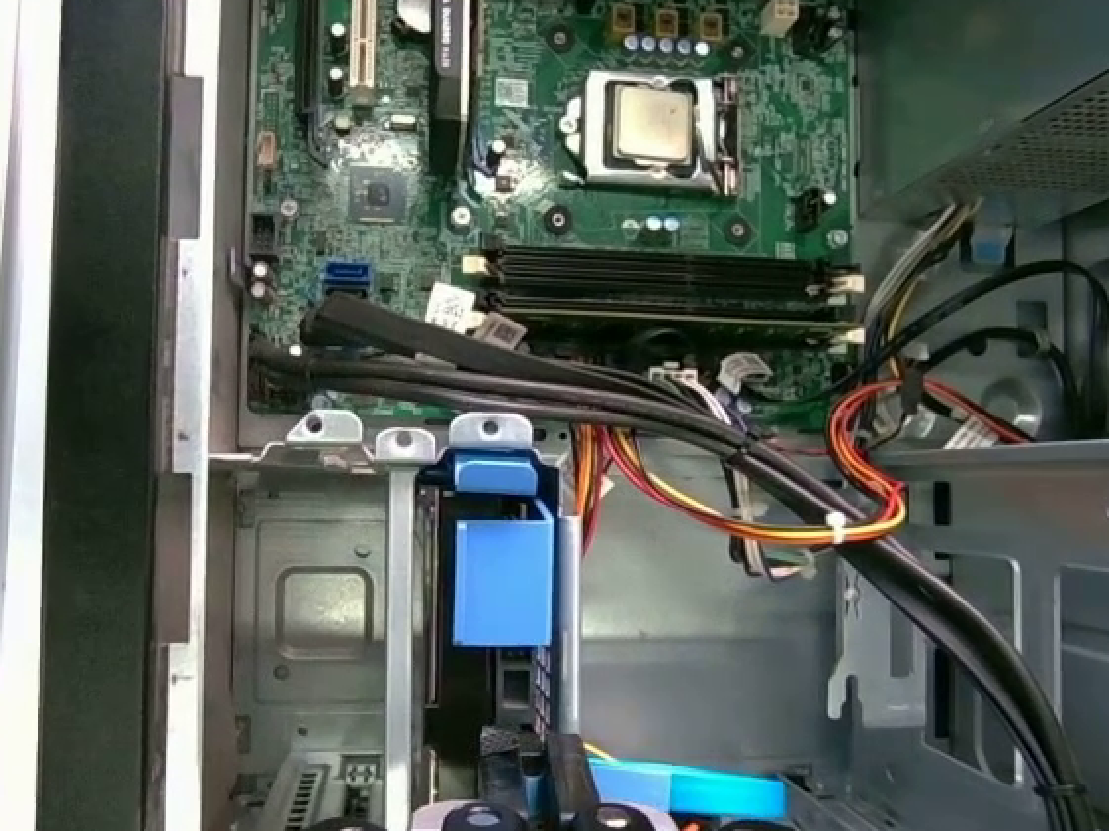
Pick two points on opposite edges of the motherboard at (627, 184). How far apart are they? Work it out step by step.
Physical size ≈ 24.5 cm
Edge pixels: (252, 184), (851, 184)
Size in the image = 851 - 252 = 599 px
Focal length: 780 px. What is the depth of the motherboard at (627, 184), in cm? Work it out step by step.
Distance = focal length * physical size / size in the image = 780 * 24.5 / 599 = 31.9 cm
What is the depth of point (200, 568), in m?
0.148
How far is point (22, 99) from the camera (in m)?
0.308
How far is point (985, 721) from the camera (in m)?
0.307
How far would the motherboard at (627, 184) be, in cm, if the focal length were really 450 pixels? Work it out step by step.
Distance = focal length * physical size / size in the image = 450 * 24.5 / 599 = 18.4 cm
